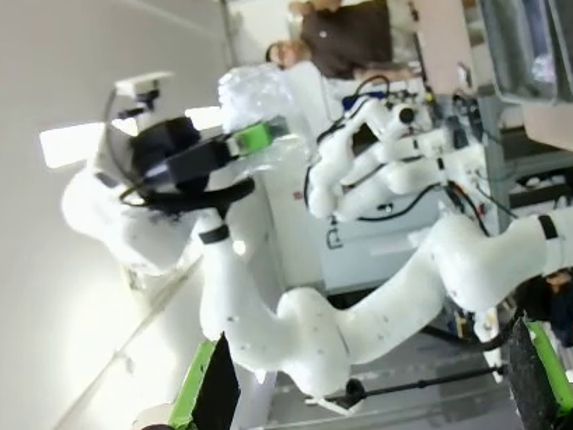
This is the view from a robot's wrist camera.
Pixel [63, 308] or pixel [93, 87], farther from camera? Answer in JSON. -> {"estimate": "pixel [93, 87]"}
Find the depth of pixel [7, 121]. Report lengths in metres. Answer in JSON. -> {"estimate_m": 1.99}
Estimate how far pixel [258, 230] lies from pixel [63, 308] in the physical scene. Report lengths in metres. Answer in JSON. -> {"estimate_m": 3.35}
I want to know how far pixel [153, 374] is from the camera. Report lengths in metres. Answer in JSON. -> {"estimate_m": 2.72}
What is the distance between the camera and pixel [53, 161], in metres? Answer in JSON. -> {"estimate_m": 2.28}
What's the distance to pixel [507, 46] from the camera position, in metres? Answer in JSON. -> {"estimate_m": 0.85}
